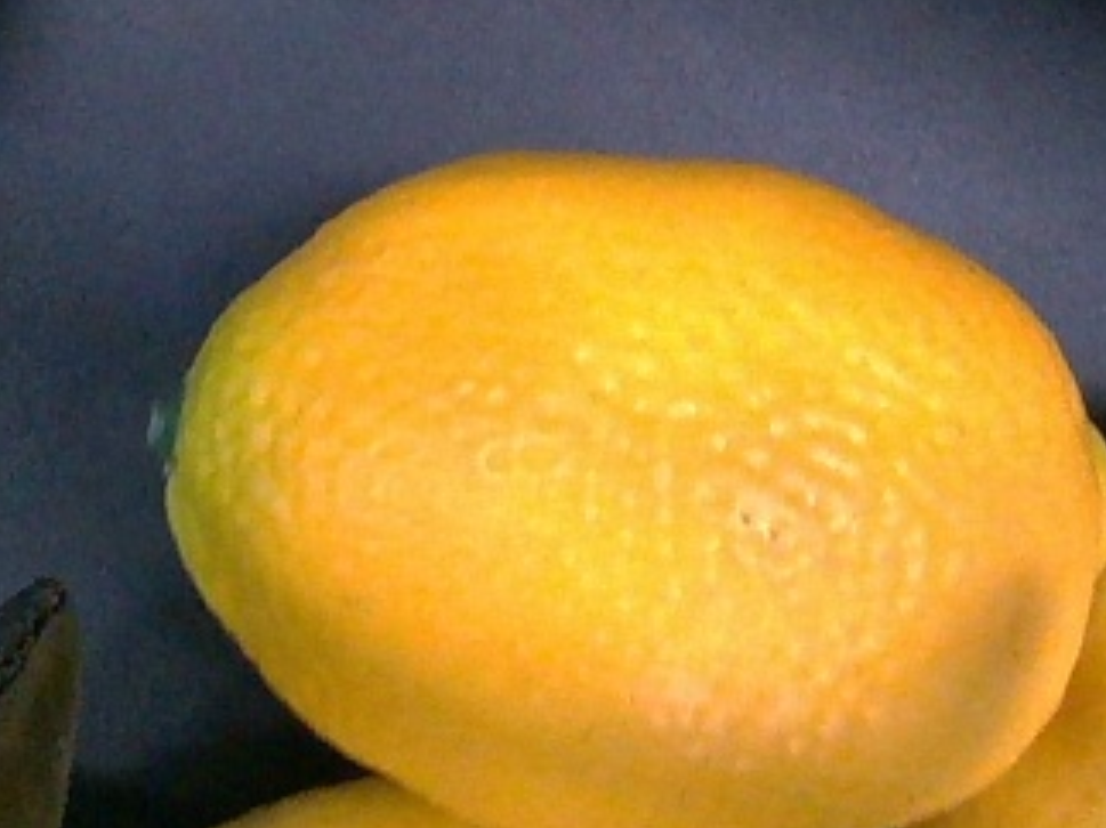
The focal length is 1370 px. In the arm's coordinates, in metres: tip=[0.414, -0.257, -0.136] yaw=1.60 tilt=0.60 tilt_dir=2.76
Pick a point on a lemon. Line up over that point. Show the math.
Lemon: at (648, 490)
Where the gripper would land: (612, 625)
Error right in the image ~ 0.002 m
Error up in the image ~ 0.010 m
Image right, in the arm's axes = (cos(yaw), sin(yaw)) = (cos(1.60), sin(1.60)) = (-0.029, 1.000)
Image up, in the arm's axes = (-sin(yaw), cos(yaw)) = (-1.000, -0.029)
Move = error right * image right + error up * image up = 0.002 * (-0.029, 1.000) + 0.010 * (-1.000, -0.029) = (-0.010, 0.002) m
Target = tip + move = (0.414, -0.257) + (-0.010, 0.002) = (0.404, -0.255) m
Distance to move = sqrt((-0.010)**2 + 0.002**2) = 0.010 m
Lined up already (within 0.02 m)? 0.010 < 0.02, so yes
